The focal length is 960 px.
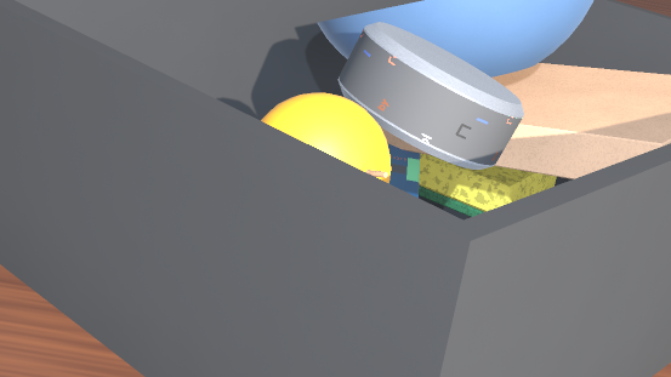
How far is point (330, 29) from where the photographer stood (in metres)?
0.54

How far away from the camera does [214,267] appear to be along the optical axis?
0.34 metres

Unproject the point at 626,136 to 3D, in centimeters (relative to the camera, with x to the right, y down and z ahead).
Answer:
(14.0, -2.5, 45.4)

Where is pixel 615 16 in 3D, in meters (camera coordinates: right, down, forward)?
(0.186, -0.114, 0.631)

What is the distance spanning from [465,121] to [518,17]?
0.359 feet

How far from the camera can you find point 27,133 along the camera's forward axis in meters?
0.41

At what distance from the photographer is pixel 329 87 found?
0.65m

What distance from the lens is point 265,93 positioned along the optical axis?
0.60 metres

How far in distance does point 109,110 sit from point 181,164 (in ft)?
0.14

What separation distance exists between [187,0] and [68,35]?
0.543ft

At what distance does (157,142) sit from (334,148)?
77mm

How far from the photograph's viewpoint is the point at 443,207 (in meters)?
0.57

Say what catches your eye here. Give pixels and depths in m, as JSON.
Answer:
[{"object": "bowl", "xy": [488, 21], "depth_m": 0.494}, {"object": "can", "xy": [430, 97], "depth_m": 0.410}]

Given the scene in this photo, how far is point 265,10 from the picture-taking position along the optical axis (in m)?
0.58

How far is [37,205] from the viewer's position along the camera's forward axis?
0.41 metres
